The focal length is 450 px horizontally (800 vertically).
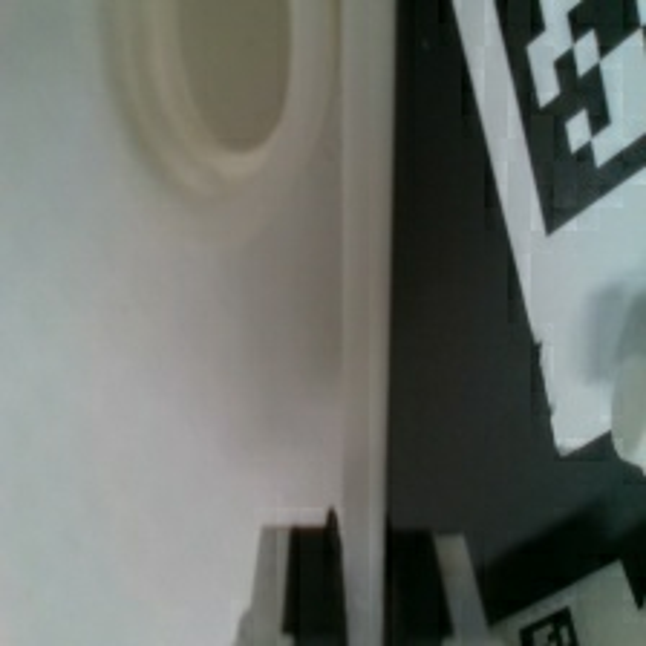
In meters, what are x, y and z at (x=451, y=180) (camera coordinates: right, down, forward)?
(0.042, -0.027, 0.156)

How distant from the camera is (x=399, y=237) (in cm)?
16.3

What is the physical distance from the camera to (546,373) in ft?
0.55

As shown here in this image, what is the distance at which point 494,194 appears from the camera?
156mm

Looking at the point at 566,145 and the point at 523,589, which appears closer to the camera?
the point at 566,145

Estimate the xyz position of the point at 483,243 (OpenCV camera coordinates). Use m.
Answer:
(0.055, -0.015, 0.160)

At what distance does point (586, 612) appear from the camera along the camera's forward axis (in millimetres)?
179

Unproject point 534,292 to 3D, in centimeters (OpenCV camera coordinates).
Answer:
(7.3, -0.5, 16.2)

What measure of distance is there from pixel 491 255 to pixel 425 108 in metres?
0.04

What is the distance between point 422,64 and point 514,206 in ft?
0.14

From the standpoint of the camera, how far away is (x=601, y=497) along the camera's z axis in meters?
0.18

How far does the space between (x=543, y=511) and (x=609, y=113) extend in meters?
0.09

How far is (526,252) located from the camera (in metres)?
0.16

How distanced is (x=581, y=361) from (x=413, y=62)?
0.09 m

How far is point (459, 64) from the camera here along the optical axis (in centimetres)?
14.8

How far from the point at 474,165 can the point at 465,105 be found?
12 mm

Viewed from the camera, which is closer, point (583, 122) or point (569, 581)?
point (583, 122)

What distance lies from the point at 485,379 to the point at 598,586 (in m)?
0.07

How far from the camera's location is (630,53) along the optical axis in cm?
14.0

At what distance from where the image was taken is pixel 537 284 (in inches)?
6.33

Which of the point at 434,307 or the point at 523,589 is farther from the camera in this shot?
the point at 523,589
